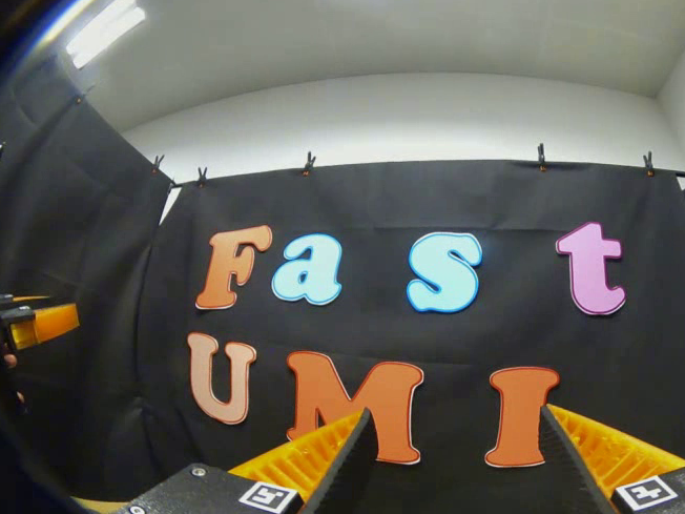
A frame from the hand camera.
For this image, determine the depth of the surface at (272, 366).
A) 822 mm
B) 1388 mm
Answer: A
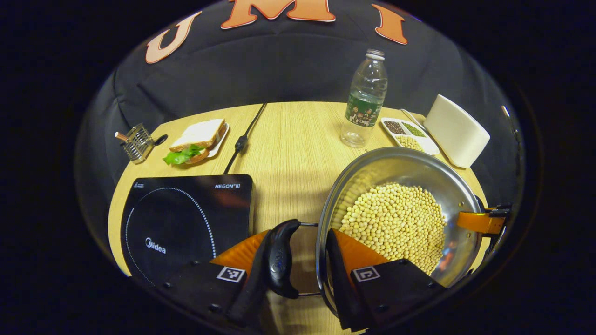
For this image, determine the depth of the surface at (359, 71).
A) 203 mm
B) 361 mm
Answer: A
